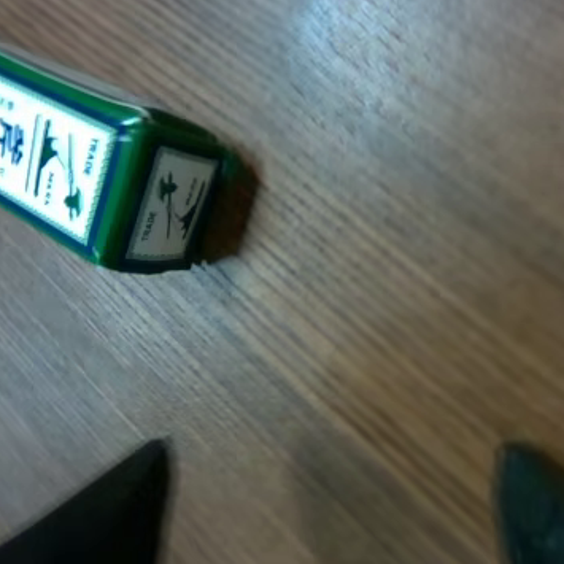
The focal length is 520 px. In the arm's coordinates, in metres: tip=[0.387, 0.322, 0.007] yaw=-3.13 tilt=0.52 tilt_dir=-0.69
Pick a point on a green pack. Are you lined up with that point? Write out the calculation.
Green pack: pixel (107, 169)
Going straight down, the gripper lands at: (363, 433)
Error right in the picture ≈ -0.042 m
Error up in the picture ≈ 0.054 m
Picture right, in the arm's axes = (cos(yaw), sin(yaw)) = (cos(-3.13), sin(-3.13)) = (-1.000, -0.012)
Picture up, in the arm's axes = (-sin(yaw), cos(yaw)) = (0.012, -1.000)
Move = error right × picture right + error up × picture up = -0.042 × (-1.000, -0.012) + 0.054 × (0.012, -1.000) = (0.043, -0.053) m
Goal = tip + move = (0.387, 0.322) + (0.043, -0.053) = (0.430, 0.269) m
Length of the move = √(0.043² + (-0.053)²) = 0.068 m
Lined up (within 0.02 m)? 0.068 ≥ 0.02, so no
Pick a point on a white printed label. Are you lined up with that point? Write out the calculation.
White printed label: pixel (29, 148)
Going straight down, the gripper lands at: (363, 433)
Error right in the picture ≈ -0.063 m
Error up in the picture ≈ 0.059 m
Picture right, in the arm's axes = (cos(yaw), sin(yaw)) = (cos(-3.13), sin(-3.13)) = (-1.000, -0.012)
Picture up, in the arm's axes = (-sin(yaw), cos(yaw)) = (0.012, -1.000)
Move = error right × picture right + error up × picture up = -0.063 × (-1.000, -0.012) + 0.059 × (0.012, -1.000) = (0.064, -0.058) m
Goal = tip + move = (0.387, 0.322) + (0.064, -0.058) = (0.451, 0.264) m
Length of the move = √(0.064² + (-0.058)²) = 0.086 m
Lined up (within 0.02 m)? 0.086 ≥ 0.02, so no
